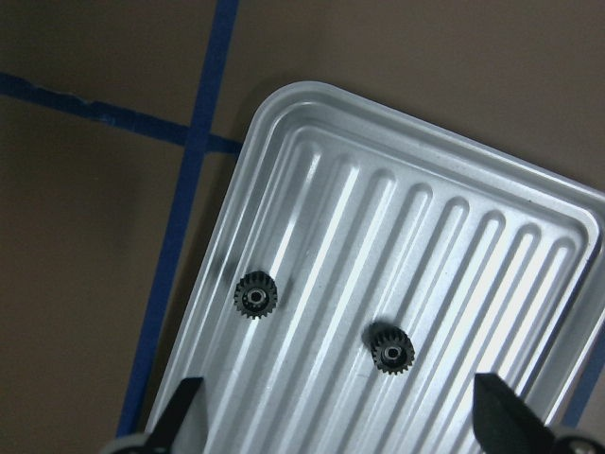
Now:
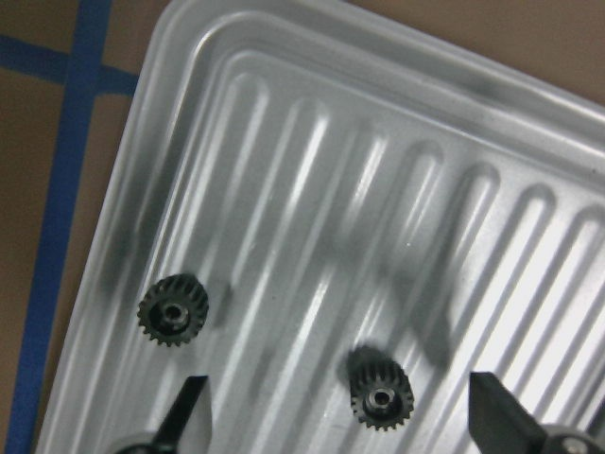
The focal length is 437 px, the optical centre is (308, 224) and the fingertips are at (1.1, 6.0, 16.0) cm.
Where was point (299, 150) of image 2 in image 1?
[339, 189]
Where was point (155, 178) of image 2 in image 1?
[246, 207]
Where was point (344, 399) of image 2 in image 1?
[366, 355]
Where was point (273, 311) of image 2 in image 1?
[319, 296]
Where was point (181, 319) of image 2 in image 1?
[261, 300]
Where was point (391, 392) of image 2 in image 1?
[399, 349]
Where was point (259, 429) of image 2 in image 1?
[308, 378]
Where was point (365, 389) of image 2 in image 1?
[382, 346]
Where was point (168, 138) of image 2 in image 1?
[254, 181]
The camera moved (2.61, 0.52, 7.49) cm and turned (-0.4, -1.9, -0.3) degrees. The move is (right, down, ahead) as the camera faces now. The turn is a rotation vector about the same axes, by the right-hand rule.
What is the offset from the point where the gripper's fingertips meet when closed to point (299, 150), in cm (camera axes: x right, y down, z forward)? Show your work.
Same point in image 1: (339, 189)
Lens distortion: small
Without the rotation = (339, 189) rotated by (0.4, 1.9, 0.3) degrees = (354, 186)
Disparity in x = 354 - 299 = 55 px
Pixels from centre = 354 - 308 = 46 px
Depth = (focal length · move right - pixels from centre · move ahead) / disparity = (437 · 2.61 - 46 · 7.49) / 55 = (1140.57 - 344.54) / 55 = 796.03 / 55 = 14.5 cm
Right of the camera = (x - centre x) · depth / focal length = (299 - 308) · 14.5 / 437 = -0.3 cm
Down from the camera = (y - centre y) · depth / focal length = (150 - 224) · 14.5 / 437 = -2.5 cm
From the fingertips = (right, down, depth) - fingertips = (-0.3, -2.5, 14.5) - (1.1, 6.0, 16.0) = (-1.4, -8.5, -1.5) cm
Is that point where the fingertips would close? no
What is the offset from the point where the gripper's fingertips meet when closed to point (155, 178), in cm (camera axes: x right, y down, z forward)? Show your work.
Same point in image 1: (246, 207)
Lens distortion: small
Without the rotation = (246, 207) rotated by (0.4, 1.9, 0.3) degrees = (261, 204)
Disparity in x = 261 - 155 = 106 px
Pixels from centre = 261 - 308 = -47 px
Depth = (focal length · move right - pixels from centre · move ahead) / disparity = (437 · 2.61 - (-47) · 7.49) / 106 = (1140.57 - (-352.03)) / 106 = 1492.6 / 106 = 14.1 cm
Right of the camera = (x - centre x) · depth / focal length = (155 - 308) · 14.1 / 437 = -4.9 cm
Down from the camera = (y - centre y) · depth / focal length = (178 - 224) · 14.1 / 437 = -1.5 cm
From the fingertips = (right, down, depth) - fingertips = (-4.9, -1.5, 14.1) - (1.1, 6.0, 16.0) = (-6.0, -7.5, -1.9) cm
Is that point where the fingertips would close? no
